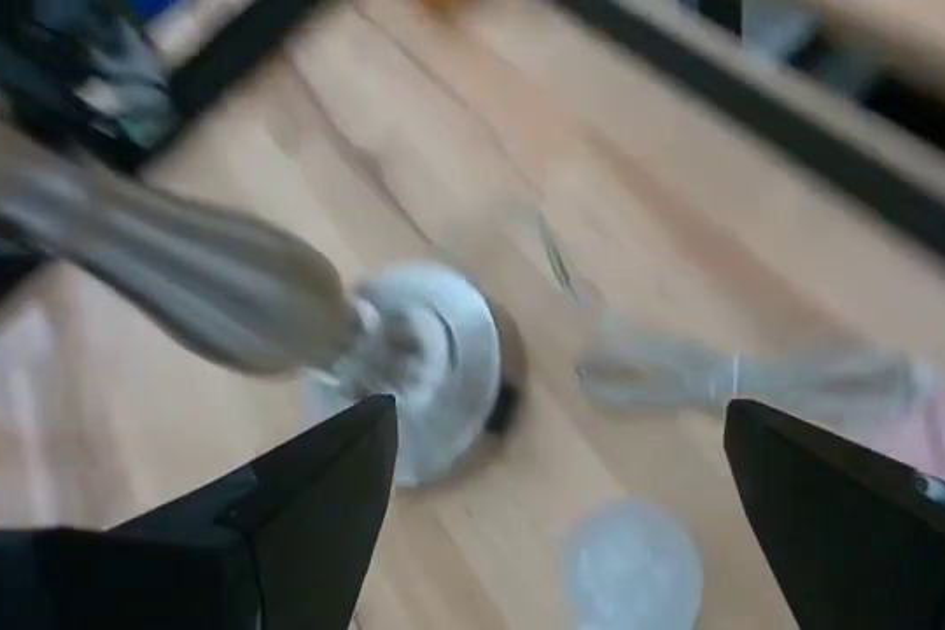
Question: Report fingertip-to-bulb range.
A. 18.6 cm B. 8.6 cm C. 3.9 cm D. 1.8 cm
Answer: A

